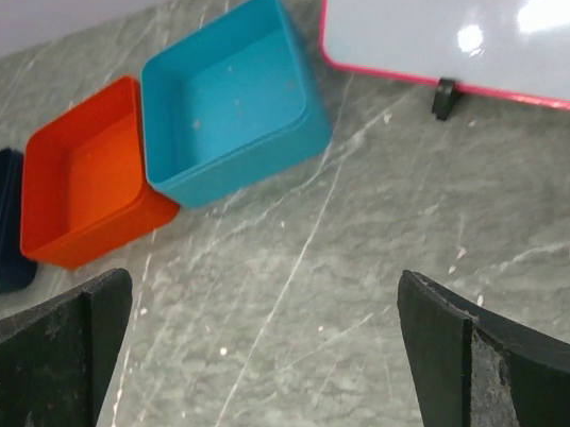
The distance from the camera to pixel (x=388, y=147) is 42.7 centimeters.
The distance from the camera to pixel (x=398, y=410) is 34.3 centimeters.
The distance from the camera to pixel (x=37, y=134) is 59.1 centimeters.
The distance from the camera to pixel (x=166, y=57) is 54.3 centimeters.
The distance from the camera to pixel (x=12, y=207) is 58.6 centimeters.
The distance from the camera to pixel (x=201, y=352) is 43.5 centimeters.
